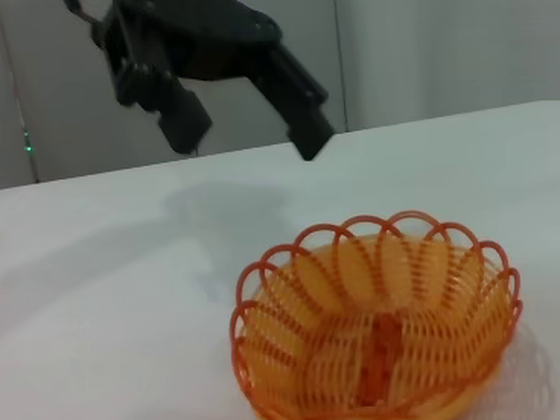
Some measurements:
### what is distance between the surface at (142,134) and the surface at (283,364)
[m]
1.772 m.

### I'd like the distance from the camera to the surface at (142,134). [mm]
2200 mm.

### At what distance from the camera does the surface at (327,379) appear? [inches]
18.7 in.

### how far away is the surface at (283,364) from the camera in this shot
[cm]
47.7 cm.

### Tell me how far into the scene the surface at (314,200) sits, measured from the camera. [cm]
71.3 cm.

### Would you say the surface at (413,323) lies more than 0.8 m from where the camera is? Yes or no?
No.

